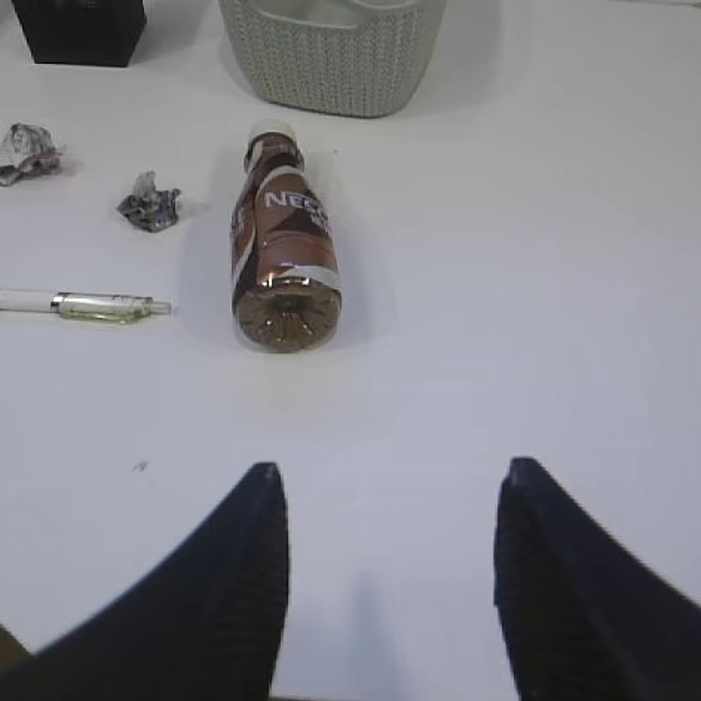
distance from camera to the coffee:
37.8 cm
sideways move to the coffee:
Left by 5.0 cm
